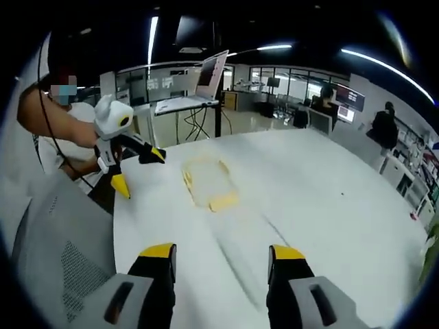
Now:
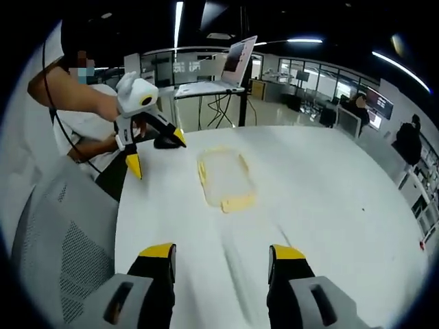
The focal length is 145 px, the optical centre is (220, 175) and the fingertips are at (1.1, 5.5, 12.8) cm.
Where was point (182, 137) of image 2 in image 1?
[160, 154]
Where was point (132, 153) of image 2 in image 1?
[117, 174]
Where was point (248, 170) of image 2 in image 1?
[229, 173]
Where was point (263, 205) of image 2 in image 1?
[248, 201]
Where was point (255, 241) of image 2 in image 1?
[247, 233]
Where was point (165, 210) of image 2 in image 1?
[157, 218]
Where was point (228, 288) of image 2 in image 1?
[230, 279]
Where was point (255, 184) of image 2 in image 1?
[237, 185]
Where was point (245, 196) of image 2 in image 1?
[229, 196]
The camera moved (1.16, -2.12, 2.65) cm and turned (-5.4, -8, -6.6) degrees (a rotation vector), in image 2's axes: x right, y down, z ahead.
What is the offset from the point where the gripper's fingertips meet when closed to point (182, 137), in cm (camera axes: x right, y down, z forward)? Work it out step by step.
In image 1: (160, 154)
Lens distortion: small
Without the rotation = (160, 154) rotated by (5.4, 8, 6.6) degrees = (185, 136)
Shift in x = 185 - 182 = 3 px, too small to triangulate
Depth by eye ≈ 31.2 cm
Right of the camera ≈ -8.8 cm
Down from the camera ≈ -8.6 cm
From the fingertips = (right, down, depth) - fingertips = (-8.8, -8.6, 31.2) - (1.1, 5.5, 12.8) = (-9.9, -14.1, 18.4) cm
Between the fingers? no
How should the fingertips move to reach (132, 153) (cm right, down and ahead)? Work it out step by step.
In image 1: (117, 174)
Lens distortion: too large to triangulate
Depth by eye ≈ 23.2 cm
Right of the camera ≈ -16.4 cm
Down from the camera ≈ -4.0 cm
From the fingertips = (right, down, depth) - fingertips = (-16.4, -4.0, 23.2) - (1.1, 5.5, 12.8) = (-17.5, -9.5, 10.4) cm
Between the fingers? no
